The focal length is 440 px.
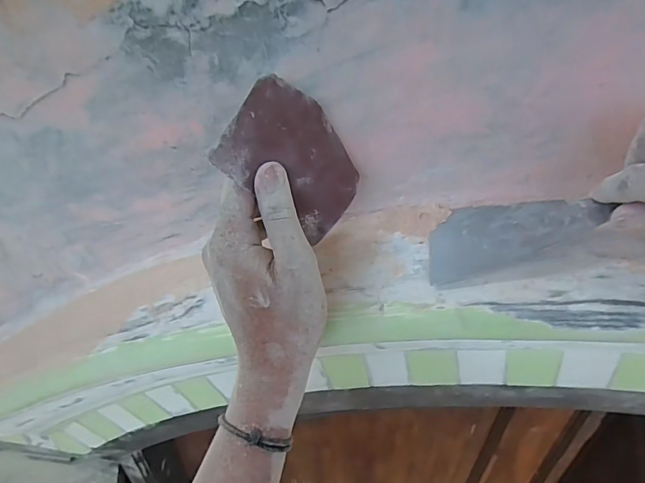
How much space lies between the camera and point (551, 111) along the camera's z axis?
0.943ft

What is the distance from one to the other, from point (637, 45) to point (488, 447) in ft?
2.130

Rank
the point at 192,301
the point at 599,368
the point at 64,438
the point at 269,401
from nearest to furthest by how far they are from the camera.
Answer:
the point at 269,401 < the point at 192,301 < the point at 599,368 < the point at 64,438

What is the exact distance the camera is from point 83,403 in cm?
50.2

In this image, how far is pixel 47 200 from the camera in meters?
0.382

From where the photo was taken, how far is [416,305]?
29.2cm

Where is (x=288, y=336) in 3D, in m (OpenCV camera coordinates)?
(-0.020, 0.056, 0.256)

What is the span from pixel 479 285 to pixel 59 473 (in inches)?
30.59

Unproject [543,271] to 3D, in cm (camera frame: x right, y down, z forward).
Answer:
(14.5, 2.0, 28.8)

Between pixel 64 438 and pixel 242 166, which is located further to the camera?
pixel 64 438

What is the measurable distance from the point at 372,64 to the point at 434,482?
2.652 feet

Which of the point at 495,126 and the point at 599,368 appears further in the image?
the point at 599,368

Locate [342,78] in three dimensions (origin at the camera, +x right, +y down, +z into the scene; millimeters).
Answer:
(13, -108, 289)

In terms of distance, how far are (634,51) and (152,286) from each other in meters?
0.402

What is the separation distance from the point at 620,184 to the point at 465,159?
102 mm

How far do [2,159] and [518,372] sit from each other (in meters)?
0.512

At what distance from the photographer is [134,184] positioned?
0.362 meters

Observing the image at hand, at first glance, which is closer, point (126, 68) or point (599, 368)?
point (126, 68)

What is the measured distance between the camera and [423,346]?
0.420m

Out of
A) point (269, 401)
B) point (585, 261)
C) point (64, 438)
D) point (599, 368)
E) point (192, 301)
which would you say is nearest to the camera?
point (269, 401)

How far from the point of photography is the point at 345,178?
302mm

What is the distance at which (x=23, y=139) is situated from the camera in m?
0.348

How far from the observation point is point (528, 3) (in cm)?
25.0
